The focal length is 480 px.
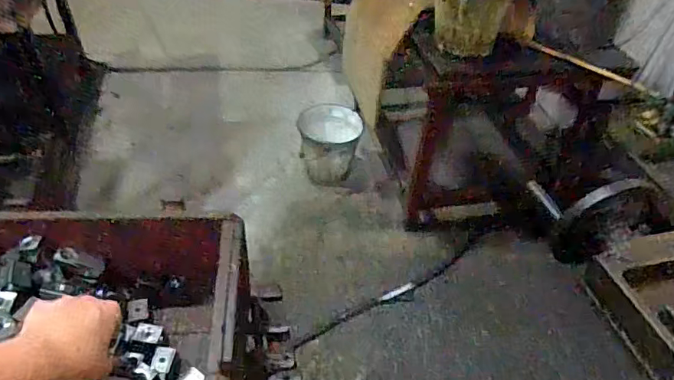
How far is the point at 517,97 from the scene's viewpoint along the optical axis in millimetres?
1675

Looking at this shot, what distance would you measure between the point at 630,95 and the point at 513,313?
2.505 feet

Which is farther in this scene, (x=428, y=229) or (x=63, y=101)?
(x=63, y=101)

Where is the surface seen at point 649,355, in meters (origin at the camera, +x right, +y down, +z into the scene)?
(0.325, 0.171, 0.499)

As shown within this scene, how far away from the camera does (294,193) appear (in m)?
1.89

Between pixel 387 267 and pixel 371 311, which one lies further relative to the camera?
pixel 387 267

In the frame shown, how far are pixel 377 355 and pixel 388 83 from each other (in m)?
0.90

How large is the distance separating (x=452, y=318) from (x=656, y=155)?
79.4 centimetres

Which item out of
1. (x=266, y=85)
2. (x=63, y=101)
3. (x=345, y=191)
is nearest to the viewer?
(x=345, y=191)

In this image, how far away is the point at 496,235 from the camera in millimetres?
1725

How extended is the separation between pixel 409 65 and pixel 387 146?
0.35 m

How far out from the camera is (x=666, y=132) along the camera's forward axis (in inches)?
56.92

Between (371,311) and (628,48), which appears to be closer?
(371,311)

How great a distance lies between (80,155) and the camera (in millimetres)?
2002

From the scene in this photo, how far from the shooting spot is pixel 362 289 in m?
1.55

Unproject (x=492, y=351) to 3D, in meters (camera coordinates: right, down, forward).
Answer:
(0.458, 0.474, 1.414)

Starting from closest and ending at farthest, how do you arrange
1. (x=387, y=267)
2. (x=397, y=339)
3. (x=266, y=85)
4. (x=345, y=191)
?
(x=397, y=339) → (x=387, y=267) → (x=345, y=191) → (x=266, y=85)

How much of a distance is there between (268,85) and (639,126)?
1767mm

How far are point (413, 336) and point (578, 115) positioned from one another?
0.91m

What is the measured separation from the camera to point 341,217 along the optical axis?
1.78m

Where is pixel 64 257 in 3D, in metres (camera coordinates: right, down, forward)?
(-0.340, 0.084, 0.601)

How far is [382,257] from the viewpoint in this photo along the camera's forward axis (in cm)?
168.4

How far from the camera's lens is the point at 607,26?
4.658 ft
